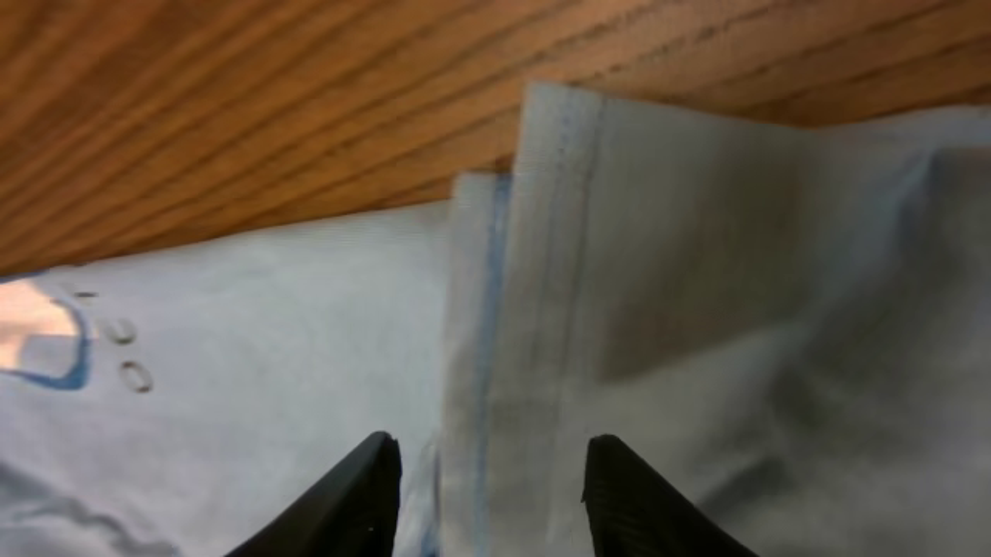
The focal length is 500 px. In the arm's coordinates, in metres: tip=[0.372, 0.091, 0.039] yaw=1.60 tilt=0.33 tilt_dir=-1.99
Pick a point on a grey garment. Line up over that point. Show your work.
Grey garment: pixel (745, 294)
Where the gripper would land: (535, 369)
Gap right in the image ≈ 0.047 m
Gap up in the image ≈ 0.025 m
Image right, in the arm's axes = (cos(yaw), sin(yaw)) = (cos(1.60), sin(1.60)) = (-0.029, 1.000)
Image up, in the arm's axes = (-sin(yaw), cos(yaw)) = (-1.000, -0.029)
Move = gap right · image right + gap up · image up = 0.047 · (-0.029, 1.000) + 0.025 · (-1.000, -0.029) = (-0.026, 0.046) m
Target = tip + move = (0.372, 0.091) + (-0.026, 0.046) = (0.346, 0.137) m
Distance to move = √((-0.026)² + 0.046²) = 0.053 m
Lined up before the move (within 0.02 m)? 0.053 ≥ 0.02, so no
